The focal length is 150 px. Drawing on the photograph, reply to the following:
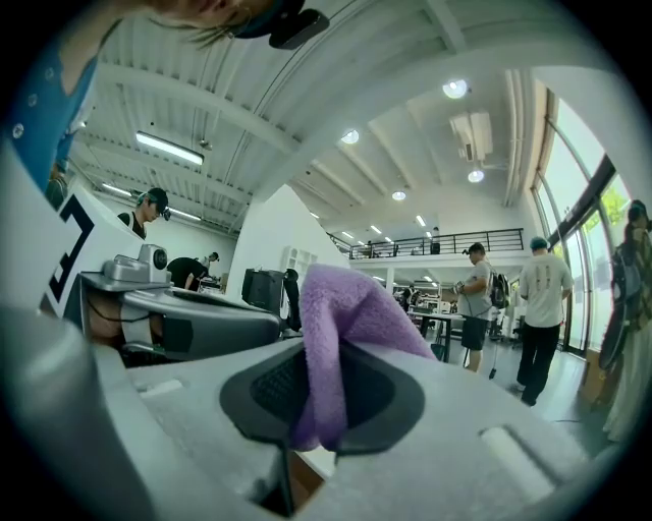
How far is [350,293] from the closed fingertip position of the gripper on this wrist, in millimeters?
41

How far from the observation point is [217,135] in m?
1.468

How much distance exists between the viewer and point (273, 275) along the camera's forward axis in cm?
244.9

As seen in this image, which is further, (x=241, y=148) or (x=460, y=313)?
(x=241, y=148)

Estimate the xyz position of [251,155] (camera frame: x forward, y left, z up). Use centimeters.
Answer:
(188.8, 113.6, 158.3)

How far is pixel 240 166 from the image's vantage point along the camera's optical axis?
7.017 feet

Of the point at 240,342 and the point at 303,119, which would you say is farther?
the point at 303,119

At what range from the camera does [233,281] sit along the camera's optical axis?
256.0cm

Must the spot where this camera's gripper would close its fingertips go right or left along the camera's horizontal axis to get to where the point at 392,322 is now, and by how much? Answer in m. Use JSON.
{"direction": "right", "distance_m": 0.050}

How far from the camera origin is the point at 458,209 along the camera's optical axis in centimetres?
437.1

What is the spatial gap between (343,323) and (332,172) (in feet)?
18.100

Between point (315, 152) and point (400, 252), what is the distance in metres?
5.879

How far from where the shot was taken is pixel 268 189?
7.974 ft

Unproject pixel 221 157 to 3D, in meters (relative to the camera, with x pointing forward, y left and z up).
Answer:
(1.899, 1.698, 1.672)

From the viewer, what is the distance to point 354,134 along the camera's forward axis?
3290mm

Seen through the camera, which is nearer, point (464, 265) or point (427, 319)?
point (427, 319)

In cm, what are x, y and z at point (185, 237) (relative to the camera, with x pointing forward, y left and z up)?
(350.1, 410.1, 67.9)

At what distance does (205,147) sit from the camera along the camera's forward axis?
1292 mm

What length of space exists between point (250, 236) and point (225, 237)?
220.9 centimetres

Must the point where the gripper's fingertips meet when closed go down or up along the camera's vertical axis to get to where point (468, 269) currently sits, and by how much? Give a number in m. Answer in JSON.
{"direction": "down", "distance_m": 0.232}

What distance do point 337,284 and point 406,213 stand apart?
643.1 cm

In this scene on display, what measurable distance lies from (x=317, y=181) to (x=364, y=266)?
4.178 meters

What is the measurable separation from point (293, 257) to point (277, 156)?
2516 mm

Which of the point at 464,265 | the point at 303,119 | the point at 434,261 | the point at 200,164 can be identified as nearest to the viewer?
the point at 303,119

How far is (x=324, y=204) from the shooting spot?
570.2 centimetres

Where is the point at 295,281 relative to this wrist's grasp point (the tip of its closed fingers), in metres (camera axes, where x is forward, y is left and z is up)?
(1.852, 0.399, -0.213)

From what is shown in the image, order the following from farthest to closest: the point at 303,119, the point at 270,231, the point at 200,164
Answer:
the point at 270,231 → the point at 200,164 → the point at 303,119
